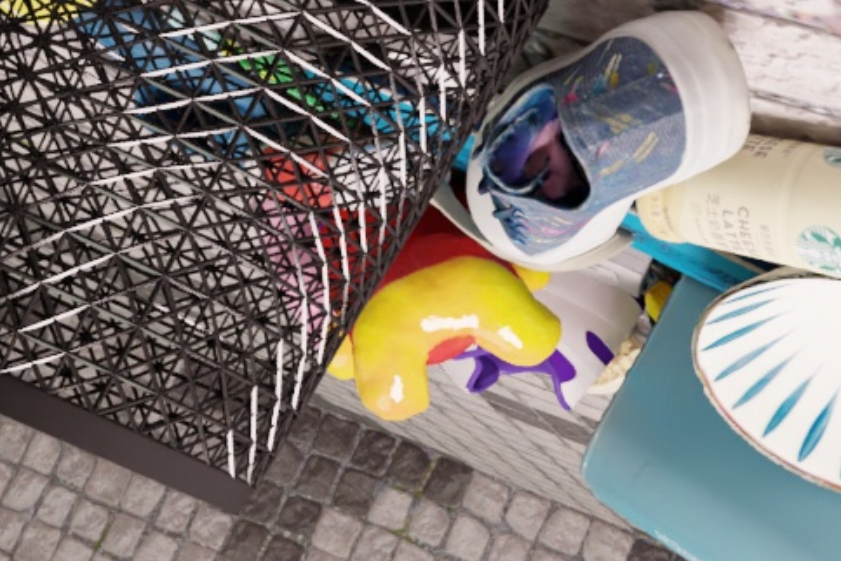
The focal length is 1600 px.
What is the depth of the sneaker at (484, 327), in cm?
110.5
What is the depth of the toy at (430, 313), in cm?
97.2
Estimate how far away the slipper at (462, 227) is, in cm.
86.5
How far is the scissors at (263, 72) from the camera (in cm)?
91.2
